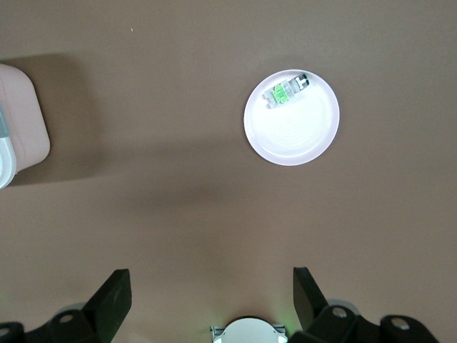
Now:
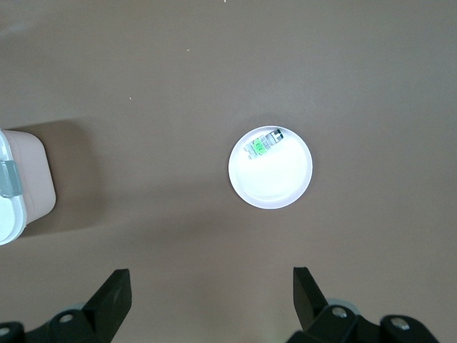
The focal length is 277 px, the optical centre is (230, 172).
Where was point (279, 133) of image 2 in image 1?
[305, 79]
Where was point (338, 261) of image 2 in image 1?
[355, 224]
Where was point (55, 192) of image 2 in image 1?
[48, 136]
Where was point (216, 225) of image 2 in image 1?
[227, 181]
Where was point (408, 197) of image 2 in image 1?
[442, 159]
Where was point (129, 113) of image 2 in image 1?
[131, 48]
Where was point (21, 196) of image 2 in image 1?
[7, 139]
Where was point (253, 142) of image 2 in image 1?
[273, 88]
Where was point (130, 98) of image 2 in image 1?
[132, 29]
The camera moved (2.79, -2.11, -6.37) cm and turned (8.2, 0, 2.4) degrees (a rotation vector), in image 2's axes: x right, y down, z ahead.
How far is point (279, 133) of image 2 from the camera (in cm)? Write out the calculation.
Same point in image 1: (305, 79)
Lens distortion: small
With the camera's turn undone = (305, 79) rotated by (-8.2, 0, -2.4) degrees = (299, 118)
Shift in x = 299 - 279 = 20 px
Pixels from centre = 299 - 230 = 69 px
Depth = (focal length · move right - pixels from centre · move ahead) / shift = (277 · 2.79 - 69 · (-6.37)) / 20 = (772.83 - (-439.53)) / 20 = 1212.36 / 20 = 60.6 cm
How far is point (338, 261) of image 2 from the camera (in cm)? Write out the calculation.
Same point in image 1: (355, 224)
Lens distortion: small
With the camera's turn undone = (355, 224) rotated by (-8.2, 0, -2.4) degrees = (363, 261)
Shift in x = 363 - 338 = 25 px
Pixels from centre = 363 - 230 = 133 px
Depth = (focal length · move right - pixels from centre · move ahead) / shift = (277 · 2.79 - 133 · (-6.37)) / 25 = (772.83 - (-847.21)) / 25 = 1620.04 / 25 = 64.8 cm
